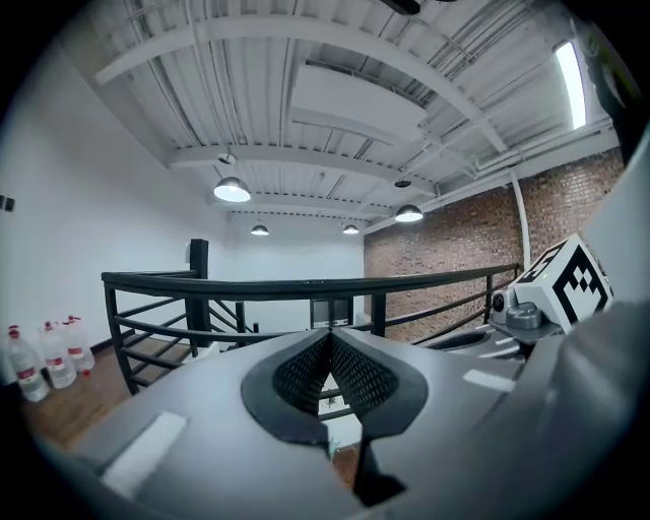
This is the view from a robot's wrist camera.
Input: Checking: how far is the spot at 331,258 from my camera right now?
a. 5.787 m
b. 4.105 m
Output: a
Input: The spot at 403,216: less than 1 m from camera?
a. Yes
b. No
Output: b
